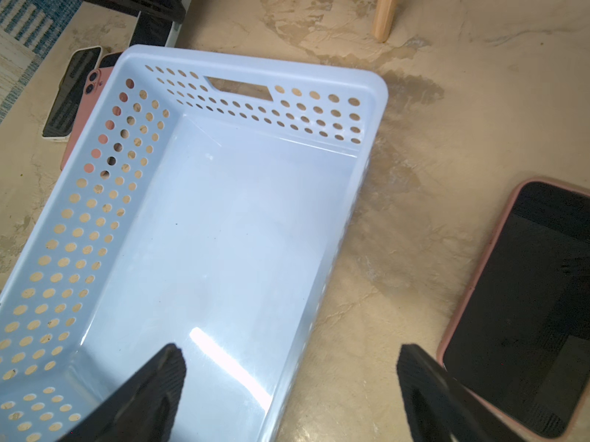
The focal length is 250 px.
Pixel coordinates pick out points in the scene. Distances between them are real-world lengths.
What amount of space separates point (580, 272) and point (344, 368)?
175 mm

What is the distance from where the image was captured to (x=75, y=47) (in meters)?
0.426

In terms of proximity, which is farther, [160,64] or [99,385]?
[99,385]

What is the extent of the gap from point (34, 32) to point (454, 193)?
0.750 m

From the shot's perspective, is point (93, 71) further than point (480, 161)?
Yes

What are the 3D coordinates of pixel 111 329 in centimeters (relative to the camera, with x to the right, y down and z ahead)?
(-20.2, 11.1, 27.1)

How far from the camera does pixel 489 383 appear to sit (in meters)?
0.172

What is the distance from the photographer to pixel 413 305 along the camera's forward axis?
199 mm

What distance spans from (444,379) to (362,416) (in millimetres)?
150

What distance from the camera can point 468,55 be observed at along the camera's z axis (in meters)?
0.233

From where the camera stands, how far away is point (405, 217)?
215 mm

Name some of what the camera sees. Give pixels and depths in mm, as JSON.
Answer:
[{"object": "screen-up pink phone", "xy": [546, 306], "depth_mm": 172}, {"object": "cream-cased phone", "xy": [70, 96], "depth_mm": 379}]

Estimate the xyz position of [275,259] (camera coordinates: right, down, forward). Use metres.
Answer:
(-0.019, 0.034, 0.236)

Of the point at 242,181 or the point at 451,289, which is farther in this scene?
the point at 242,181

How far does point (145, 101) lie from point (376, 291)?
29.3cm

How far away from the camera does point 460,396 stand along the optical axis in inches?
2.73

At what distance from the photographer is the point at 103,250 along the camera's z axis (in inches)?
10.60

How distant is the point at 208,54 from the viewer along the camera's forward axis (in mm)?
211
